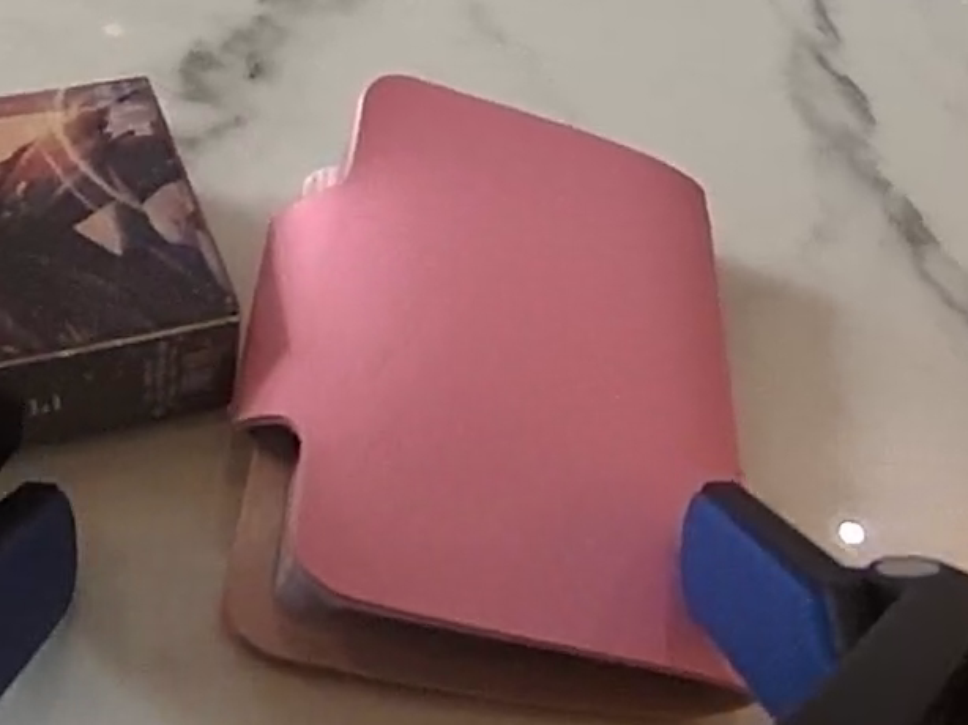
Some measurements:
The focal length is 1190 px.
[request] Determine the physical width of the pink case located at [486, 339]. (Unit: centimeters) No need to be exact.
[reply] approximately 8 centimeters
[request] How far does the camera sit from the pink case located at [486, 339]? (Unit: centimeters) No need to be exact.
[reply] approximately 17 centimeters
